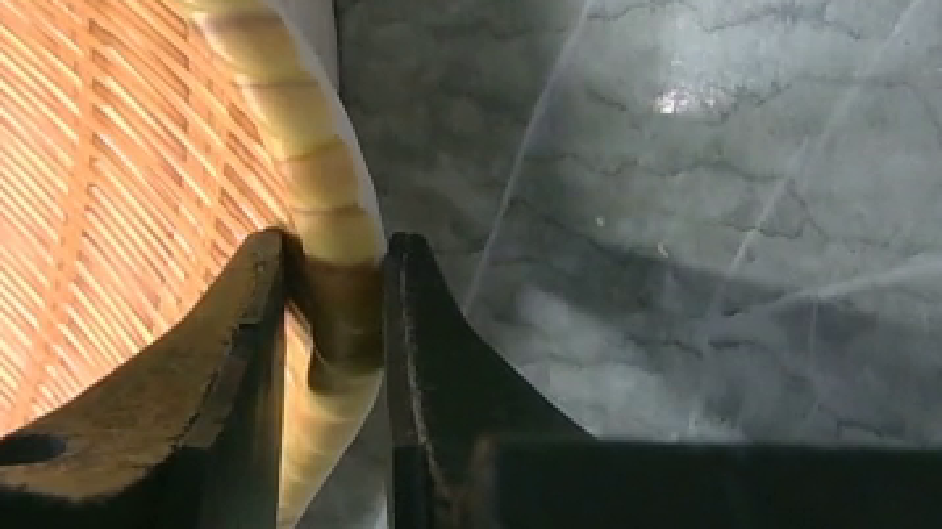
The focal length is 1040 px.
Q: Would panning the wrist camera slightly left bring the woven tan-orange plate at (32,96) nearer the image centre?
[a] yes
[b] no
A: a
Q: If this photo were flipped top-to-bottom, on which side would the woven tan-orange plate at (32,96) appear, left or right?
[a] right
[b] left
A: b
